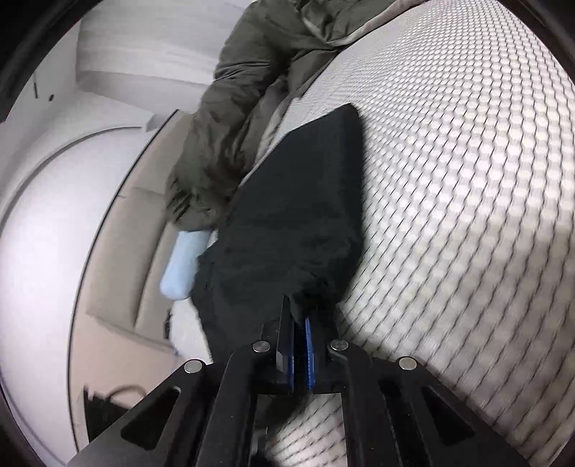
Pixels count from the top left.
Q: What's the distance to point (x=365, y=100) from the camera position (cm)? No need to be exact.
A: 22
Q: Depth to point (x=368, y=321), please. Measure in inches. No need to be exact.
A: 5
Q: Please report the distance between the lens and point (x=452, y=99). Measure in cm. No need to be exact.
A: 11
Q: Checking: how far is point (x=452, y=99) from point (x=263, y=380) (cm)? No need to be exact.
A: 21
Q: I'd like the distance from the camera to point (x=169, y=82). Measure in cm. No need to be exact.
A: 147
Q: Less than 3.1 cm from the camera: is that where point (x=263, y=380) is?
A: No
